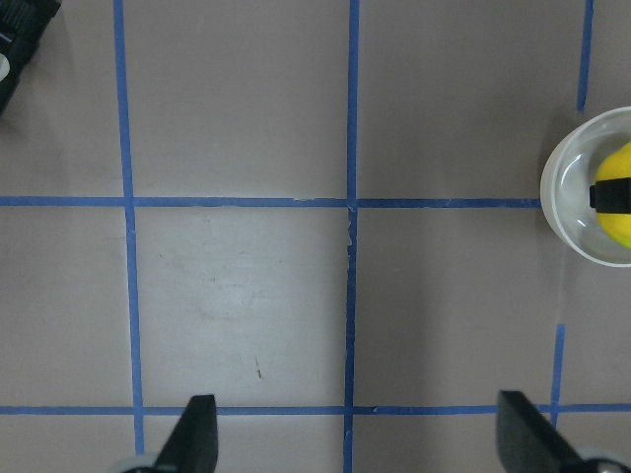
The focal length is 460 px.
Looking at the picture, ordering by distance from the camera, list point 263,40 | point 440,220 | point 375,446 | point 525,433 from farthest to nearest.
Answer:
point 375,446
point 440,220
point 263,40
point 525,433

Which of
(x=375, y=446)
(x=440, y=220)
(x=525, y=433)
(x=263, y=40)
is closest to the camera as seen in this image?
(x=525, y=433)

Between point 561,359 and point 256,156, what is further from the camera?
point 561,359

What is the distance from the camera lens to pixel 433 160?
19.52 inches

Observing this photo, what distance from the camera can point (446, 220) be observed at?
50.9cm

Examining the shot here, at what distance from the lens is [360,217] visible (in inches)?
19.93

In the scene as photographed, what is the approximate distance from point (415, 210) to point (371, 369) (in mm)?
192

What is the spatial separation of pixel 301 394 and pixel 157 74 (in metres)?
0.388

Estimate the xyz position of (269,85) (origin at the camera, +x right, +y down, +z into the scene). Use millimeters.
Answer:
(-56, -155, 477)

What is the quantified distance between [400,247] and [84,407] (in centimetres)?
41.5

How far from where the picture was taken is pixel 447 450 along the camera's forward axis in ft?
1.850

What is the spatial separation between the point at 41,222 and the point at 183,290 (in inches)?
6.63

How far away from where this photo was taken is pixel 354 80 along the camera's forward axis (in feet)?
1.569

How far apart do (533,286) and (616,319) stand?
0.109 m

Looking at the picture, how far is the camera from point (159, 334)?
1.727 feet

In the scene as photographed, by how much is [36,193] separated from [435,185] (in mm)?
429

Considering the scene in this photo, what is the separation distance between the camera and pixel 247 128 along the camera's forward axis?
0.485 meters

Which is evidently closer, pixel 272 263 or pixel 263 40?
pixel 263 40

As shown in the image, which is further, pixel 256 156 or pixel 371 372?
pixel 371 372

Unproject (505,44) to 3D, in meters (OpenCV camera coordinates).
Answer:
(0.187, -0.196, 0.474)

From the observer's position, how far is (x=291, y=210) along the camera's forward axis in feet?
1.651

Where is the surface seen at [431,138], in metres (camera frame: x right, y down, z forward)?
(0.115, -0.103, 0.491)

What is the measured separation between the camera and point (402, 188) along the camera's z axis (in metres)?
0.501
